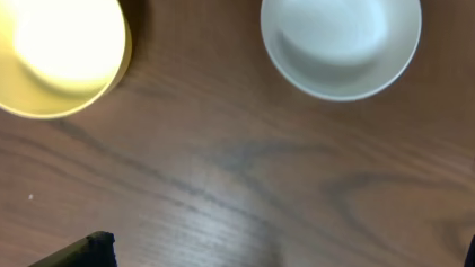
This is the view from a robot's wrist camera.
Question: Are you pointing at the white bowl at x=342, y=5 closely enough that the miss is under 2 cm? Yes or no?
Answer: No.

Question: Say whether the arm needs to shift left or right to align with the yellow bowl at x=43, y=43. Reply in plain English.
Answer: Compared with the jaws, the yellow bowl at x=43, y=43 is off to the left.

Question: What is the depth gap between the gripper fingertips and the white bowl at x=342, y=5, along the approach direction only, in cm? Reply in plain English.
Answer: The fingertips would draw level with the white bowl at x=342, y=5 after a forward move of 25.5 cm.

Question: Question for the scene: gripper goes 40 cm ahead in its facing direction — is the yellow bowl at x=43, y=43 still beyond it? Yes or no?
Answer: No.

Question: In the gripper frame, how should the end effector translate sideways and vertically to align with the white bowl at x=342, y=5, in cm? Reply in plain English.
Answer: Aligning the claw with the white bowl at x=342, y=5 in the gripper frame takes 4.9 cm to the right and 2.7 cm up.

